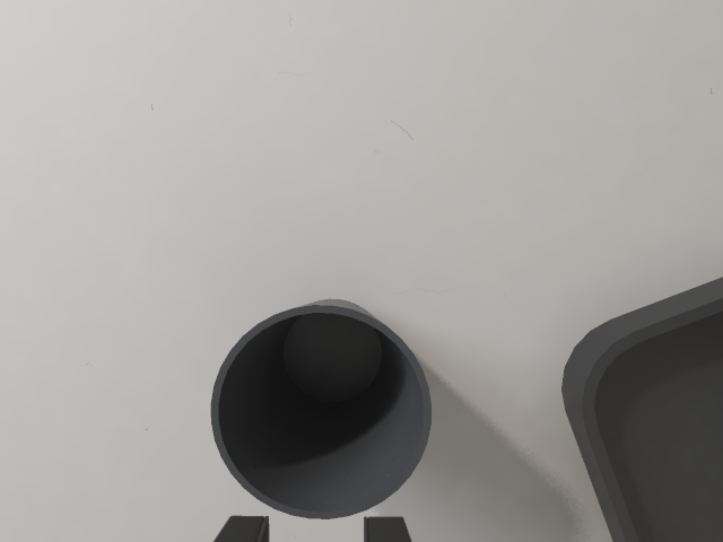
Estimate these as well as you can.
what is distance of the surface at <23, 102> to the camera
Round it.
Looking through the camera, the surface at <23, 102> is about 12 inches away.
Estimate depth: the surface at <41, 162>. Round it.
The distance from the camera to the surface at <41, 162> is 13 inches.
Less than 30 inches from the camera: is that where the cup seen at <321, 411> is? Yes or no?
Yes.
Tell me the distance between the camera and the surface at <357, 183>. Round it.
The surface at <357, 183> has a depth from the camera of 13 inches.
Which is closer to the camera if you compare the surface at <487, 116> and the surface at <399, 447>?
Comparing the surface at <487, 116> and the surface at <399, 447>, the smaller distance from the camera belongs to the surface at <399, 447>.
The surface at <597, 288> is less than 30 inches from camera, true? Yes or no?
Yes.
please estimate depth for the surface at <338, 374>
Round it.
In this image, the depth of the surface at <338, 374> is roughly 13 inches.
